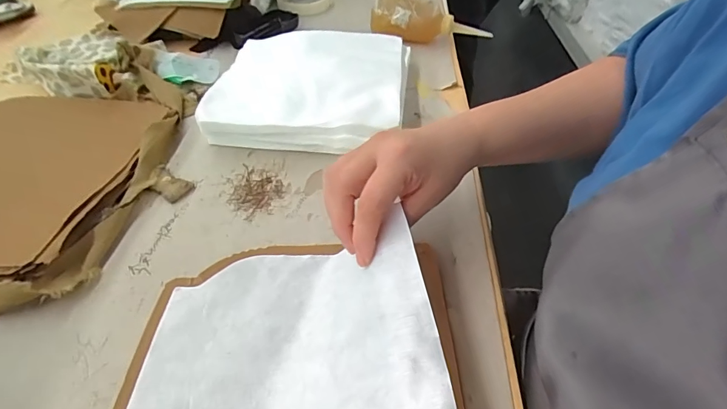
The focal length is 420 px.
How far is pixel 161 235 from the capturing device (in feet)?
1.21

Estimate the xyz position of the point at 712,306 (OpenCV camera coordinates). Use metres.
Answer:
(0.140, 0.041, 0.167)

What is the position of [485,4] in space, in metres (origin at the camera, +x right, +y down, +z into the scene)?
(0.382, -0.624, 1.303)

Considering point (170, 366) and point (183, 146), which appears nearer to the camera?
point (170, 366)

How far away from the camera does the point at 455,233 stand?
37.3cm

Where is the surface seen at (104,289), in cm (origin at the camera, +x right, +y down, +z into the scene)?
(-20.2, 6.7, 32.6)

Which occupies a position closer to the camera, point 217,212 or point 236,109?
point 217,212

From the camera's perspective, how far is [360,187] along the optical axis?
11.65 inches

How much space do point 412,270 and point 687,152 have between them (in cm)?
15.8

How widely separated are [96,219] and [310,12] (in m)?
0.53

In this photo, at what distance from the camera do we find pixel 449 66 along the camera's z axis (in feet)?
2.19

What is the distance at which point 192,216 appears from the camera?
1.260 feet

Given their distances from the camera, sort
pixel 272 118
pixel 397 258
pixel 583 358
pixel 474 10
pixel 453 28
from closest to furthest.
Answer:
1. pixel 583 358
2. pixel 397 258
3. pixel 272 118
4. pixel 453 28
5. pixel 474 10

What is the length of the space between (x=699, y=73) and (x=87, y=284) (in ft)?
1.42

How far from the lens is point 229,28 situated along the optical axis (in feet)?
2.02

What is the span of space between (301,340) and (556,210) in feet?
1.74

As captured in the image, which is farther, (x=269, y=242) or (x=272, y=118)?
(x=272, y=118)

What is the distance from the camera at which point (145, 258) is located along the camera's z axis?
13.74 inches

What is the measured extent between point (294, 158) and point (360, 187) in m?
0.17

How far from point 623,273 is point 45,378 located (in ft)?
1.16

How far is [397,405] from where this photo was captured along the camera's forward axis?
231 millimetres

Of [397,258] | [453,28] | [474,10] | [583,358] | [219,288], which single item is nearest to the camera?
[583,358]

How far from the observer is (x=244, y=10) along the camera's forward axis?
0.64 meters
